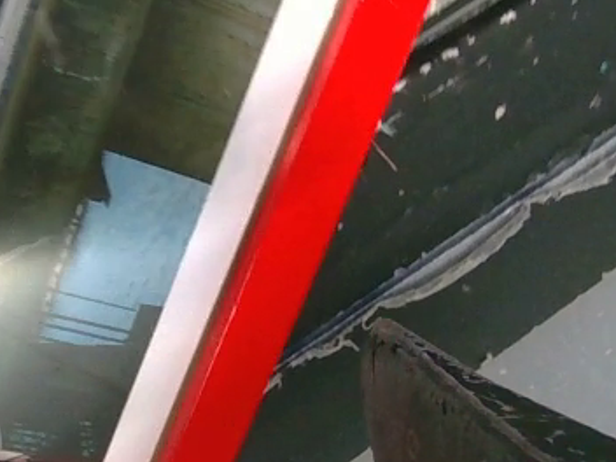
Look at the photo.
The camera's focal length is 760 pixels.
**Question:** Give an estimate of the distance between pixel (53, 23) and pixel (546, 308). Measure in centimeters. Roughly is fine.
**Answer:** around 21 centimeters

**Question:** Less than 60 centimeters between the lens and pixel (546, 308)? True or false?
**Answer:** true

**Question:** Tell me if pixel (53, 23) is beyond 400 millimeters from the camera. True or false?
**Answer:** false

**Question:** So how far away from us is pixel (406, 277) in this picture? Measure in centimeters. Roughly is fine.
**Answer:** around 26 centimeters

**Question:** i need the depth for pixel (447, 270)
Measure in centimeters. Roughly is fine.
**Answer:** around 27 centimeters

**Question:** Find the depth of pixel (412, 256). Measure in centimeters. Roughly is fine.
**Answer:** around 26 centimeters

